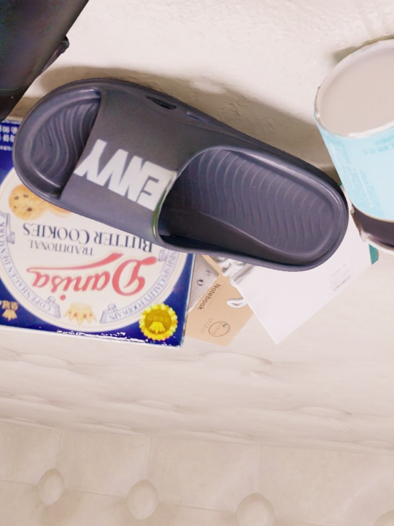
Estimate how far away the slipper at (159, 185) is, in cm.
49.6
